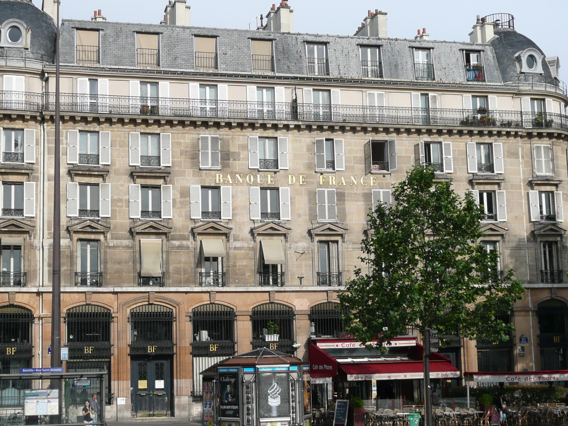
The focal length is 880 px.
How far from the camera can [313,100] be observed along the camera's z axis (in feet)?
158

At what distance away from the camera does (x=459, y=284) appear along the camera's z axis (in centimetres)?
3172

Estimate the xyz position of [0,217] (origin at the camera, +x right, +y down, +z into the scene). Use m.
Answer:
(-13.86, 0.20, 42.79)

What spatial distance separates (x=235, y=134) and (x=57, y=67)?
57.2ft

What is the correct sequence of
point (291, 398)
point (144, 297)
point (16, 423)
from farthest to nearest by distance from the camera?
point (144, 297) > point (291, 398) > point (16, 423)

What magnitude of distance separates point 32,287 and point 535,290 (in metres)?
27.1

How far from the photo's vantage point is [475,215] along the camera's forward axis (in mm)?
32245

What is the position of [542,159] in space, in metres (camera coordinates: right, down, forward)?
(14.79, -3.05, 51.13)

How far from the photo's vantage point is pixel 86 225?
4322 centimetres

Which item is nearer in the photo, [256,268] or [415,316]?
[415,316]

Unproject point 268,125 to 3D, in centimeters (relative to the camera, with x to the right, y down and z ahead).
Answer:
(-83, -464, 4686)

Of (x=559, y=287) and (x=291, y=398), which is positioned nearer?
(x=291, y=398)

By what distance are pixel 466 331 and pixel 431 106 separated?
2054cm

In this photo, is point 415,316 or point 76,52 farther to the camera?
point 76,52

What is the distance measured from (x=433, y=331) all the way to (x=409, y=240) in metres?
12.5

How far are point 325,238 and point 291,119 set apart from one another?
6.60 m

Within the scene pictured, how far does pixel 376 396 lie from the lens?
137 feet

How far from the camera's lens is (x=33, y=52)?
4548 cm

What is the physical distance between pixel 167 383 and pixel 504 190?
70.4 ft

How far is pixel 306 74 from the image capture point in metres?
48.8

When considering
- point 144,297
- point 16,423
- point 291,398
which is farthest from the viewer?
point 144,297

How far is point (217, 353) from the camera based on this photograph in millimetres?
44407

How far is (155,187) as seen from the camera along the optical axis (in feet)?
148
